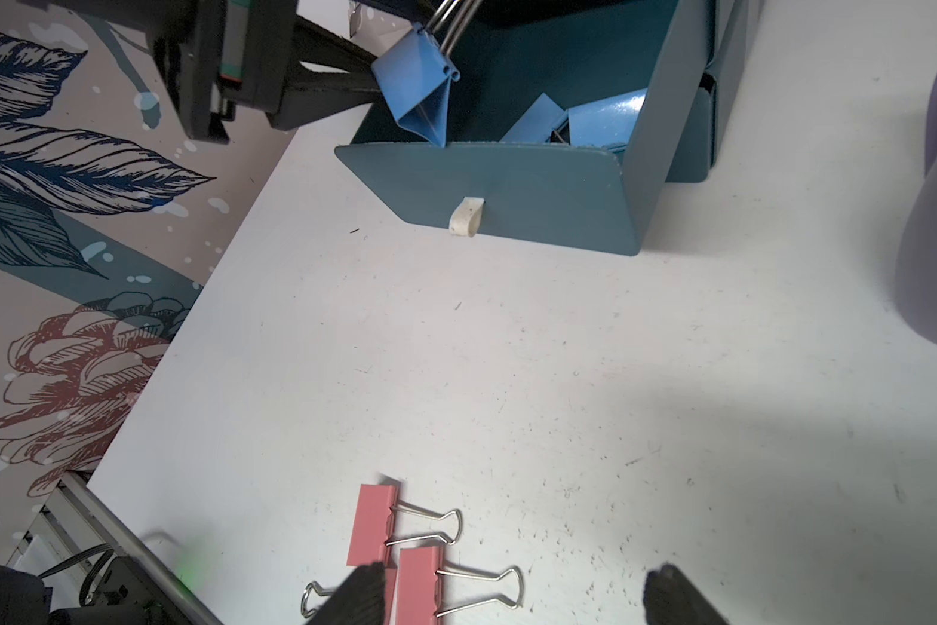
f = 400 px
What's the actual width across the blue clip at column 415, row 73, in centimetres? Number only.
3.4

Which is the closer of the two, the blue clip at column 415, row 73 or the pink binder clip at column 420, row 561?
blue clip

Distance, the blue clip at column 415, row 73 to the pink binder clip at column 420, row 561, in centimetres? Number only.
25.7

